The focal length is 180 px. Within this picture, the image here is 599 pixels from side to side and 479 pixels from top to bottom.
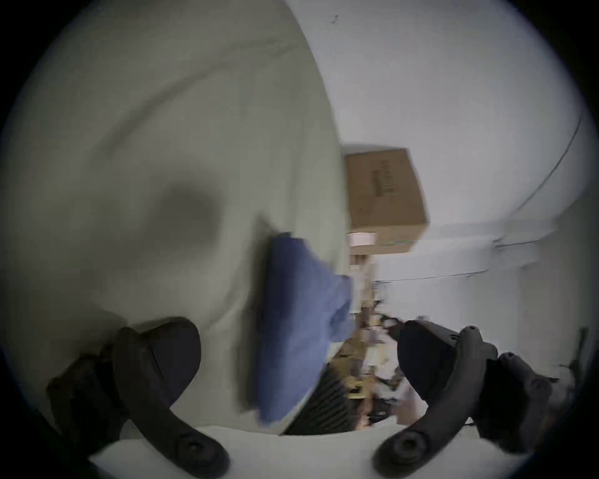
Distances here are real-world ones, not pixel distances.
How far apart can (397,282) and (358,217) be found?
272.5cm

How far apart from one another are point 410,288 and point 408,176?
274.6 centimetres

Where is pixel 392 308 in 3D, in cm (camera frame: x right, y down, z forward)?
(172.3, 127.2, 287.7)

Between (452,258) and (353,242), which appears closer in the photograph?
(353,242)

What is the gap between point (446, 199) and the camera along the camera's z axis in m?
1.433

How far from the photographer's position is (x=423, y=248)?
2480 mm

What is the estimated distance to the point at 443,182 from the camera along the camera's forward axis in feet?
4.031

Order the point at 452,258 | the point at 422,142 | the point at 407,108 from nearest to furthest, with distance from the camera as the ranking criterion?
1. the point at 407,108
2. the point at 422,142
3. the point at 452,258

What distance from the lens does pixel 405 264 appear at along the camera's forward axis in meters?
2.886

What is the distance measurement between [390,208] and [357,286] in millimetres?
497

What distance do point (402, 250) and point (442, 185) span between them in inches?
31.71

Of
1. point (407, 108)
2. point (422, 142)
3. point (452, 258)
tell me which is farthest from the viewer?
point (452, 258)

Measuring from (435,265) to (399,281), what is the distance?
0.799 metres

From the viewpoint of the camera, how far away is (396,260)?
2870 millimetres

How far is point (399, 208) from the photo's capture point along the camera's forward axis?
0.912 m

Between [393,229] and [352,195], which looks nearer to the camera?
[393,229]

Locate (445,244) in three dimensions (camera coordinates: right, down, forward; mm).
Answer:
(2355, 61, 2253)

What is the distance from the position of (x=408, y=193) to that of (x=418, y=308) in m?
2.873

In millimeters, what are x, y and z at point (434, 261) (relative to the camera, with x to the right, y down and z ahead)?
(2565, 404, 2731)

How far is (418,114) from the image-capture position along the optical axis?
0.732 metres

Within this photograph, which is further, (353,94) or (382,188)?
(382,188)

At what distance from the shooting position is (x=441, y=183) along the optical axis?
1.244 meters

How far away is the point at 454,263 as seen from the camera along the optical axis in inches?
103.42
